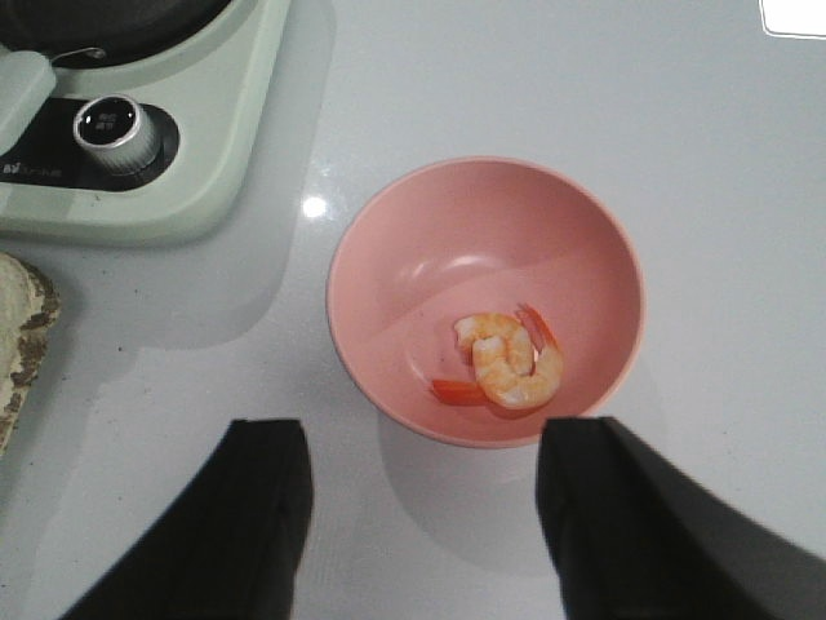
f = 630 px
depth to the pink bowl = 320 millimeters.
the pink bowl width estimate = 133 millimeters.
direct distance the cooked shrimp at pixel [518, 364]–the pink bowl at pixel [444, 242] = 72 millimeters.
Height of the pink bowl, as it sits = 58 millimeters.
